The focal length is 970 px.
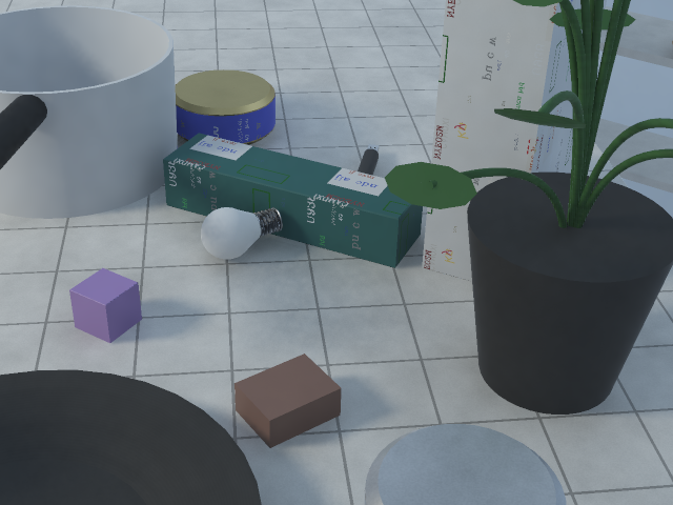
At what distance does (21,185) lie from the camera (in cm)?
66.8

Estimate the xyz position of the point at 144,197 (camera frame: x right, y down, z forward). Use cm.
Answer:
(-14.0, -4.0, 71.1)

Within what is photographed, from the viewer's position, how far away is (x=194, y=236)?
2.194ft

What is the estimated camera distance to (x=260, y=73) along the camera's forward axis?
0.910 meters

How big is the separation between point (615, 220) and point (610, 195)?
2.7cm

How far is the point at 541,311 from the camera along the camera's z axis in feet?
1.574

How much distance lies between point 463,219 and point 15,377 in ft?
0.918

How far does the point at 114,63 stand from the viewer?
0.789 meters

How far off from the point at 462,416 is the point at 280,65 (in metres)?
0.497

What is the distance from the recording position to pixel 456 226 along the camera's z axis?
2.017ft

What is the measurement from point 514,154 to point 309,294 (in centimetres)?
15.4

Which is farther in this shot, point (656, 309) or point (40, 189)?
point (40, 189)

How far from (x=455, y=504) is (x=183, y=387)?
25.8 cm

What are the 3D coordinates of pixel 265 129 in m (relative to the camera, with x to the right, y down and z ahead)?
(-0.057, -0.099, 0.788)

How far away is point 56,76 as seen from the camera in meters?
0.794

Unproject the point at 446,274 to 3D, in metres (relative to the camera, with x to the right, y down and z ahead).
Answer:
(0.072, 0.014, 0.636)

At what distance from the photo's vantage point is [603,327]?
1.582 feet

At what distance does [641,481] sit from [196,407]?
0.227 meters

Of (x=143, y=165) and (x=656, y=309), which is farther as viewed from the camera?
(x=143, y=165)

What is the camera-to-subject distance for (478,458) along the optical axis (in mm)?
328
